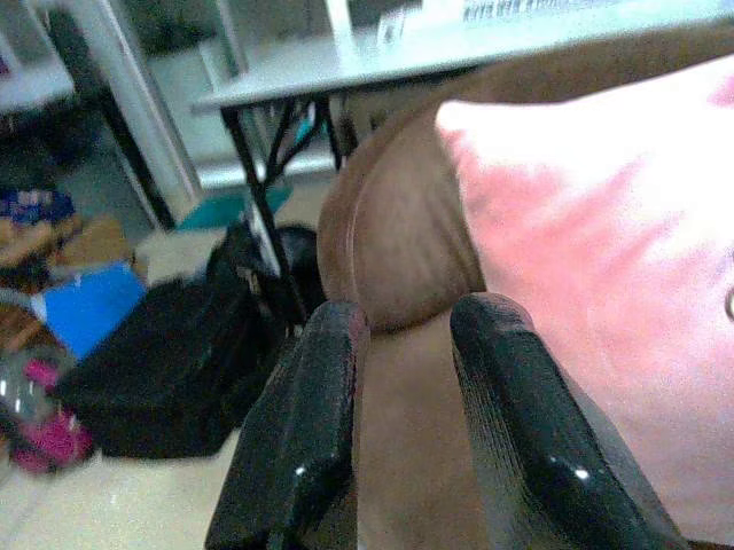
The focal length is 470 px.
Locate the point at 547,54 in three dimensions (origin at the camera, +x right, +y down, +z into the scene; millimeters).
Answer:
(277, -344, 716)

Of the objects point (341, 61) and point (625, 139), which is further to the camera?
point (341, 61)

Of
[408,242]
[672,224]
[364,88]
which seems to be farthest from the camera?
[364,88]

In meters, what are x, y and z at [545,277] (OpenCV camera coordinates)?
(0.120, 0.001, 0.317)

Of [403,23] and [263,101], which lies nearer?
[263,101]

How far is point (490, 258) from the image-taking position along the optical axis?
34.5 cm

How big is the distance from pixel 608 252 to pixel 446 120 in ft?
0.460

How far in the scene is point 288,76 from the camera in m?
1.006

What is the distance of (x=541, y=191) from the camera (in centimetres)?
30.3

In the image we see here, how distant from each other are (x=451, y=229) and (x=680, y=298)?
47.6cm

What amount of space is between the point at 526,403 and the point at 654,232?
264mm

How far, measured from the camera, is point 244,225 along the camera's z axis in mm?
1389

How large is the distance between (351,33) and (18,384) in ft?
4.128

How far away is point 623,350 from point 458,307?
0.833 feet

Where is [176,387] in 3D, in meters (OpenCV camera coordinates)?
(-0.404, 0.235, 0.972)

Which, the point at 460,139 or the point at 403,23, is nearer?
the point at 460,139

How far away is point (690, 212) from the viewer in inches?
10.53

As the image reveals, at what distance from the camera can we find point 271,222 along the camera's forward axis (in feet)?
3.873

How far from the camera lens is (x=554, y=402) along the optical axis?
62 mm

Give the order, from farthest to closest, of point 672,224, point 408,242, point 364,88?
point 364,88
point 408,242
point 672,224

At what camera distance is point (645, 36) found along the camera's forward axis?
66.0 cm

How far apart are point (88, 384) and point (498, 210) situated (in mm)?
1057

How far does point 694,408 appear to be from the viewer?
0.286 metres
